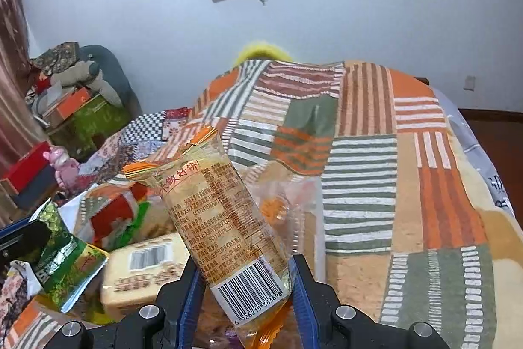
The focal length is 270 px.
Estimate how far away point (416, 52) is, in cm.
106.7
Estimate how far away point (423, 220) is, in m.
0.24
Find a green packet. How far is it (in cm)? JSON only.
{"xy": [60, 257], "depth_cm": 15.2}
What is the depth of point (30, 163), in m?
0.87
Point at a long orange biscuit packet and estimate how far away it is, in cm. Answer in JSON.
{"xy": [226, 231], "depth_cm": 10.5}
